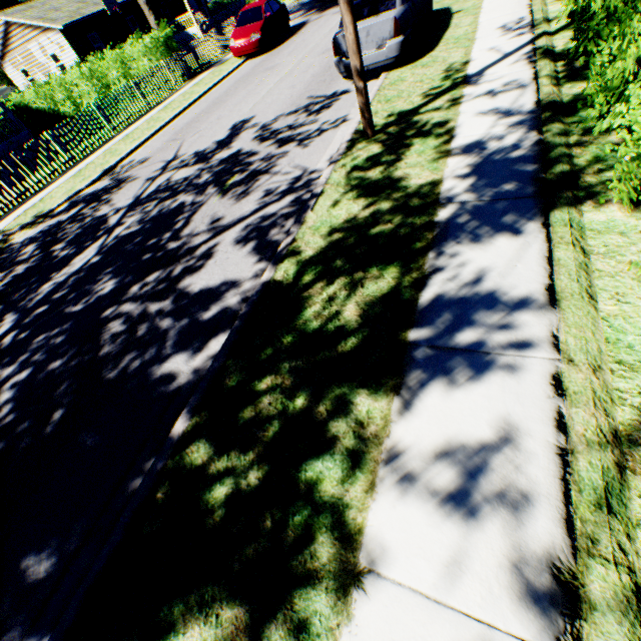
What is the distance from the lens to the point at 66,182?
11227 mm

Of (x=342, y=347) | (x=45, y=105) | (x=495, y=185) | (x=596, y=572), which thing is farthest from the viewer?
(x=45, y=105)

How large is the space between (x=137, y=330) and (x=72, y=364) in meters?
1.04

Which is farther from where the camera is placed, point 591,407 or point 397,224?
point 397,224

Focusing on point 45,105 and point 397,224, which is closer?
point 397,224

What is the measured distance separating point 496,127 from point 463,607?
589 centimetres

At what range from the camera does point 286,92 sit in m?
10.2

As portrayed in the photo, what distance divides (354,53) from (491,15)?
6.52 metres

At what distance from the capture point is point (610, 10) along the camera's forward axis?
13.3ft

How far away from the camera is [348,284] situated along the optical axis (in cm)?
377

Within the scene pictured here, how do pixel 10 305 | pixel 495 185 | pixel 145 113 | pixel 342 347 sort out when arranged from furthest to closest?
pixel 145 113 > pixel 10 305 > pixel 495 185 > pixel 342 347

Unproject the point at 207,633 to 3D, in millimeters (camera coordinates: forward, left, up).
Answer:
(2117, 744, -2068)

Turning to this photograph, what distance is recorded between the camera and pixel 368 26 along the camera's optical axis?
7.44 metres

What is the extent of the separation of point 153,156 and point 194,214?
5.62 m

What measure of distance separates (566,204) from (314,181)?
389 centimetres

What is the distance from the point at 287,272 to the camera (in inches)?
167

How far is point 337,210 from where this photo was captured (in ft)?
15.9

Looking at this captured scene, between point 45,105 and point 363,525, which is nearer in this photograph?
point 363,525

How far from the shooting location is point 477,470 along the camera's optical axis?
2236 millimetres

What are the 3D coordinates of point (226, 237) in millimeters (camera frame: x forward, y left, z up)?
(5570, 1628, 1436)

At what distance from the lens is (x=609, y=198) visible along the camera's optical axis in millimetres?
3520

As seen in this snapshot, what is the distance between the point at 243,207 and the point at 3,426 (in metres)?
4.83

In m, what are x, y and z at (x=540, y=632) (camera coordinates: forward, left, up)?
(1.70, -1.16, -1.65)
